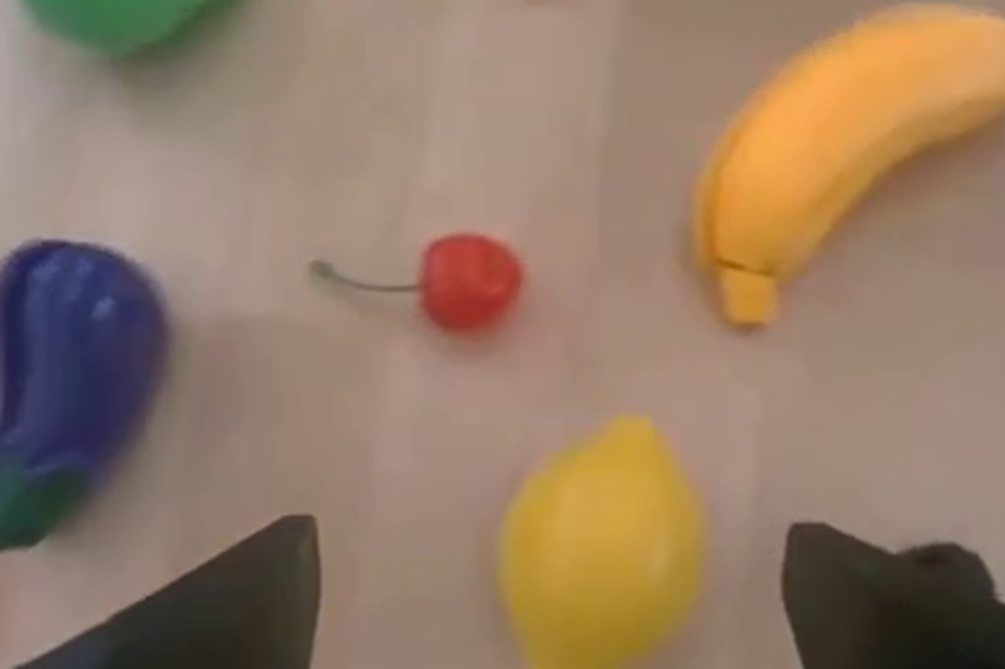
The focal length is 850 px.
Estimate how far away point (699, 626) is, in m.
0.20
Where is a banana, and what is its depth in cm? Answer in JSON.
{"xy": [850, 131], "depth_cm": 19.0}
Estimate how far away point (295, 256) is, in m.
0.22
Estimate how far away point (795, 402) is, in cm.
21.1
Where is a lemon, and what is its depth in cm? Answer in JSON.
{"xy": [602, 555], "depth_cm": 16.6}
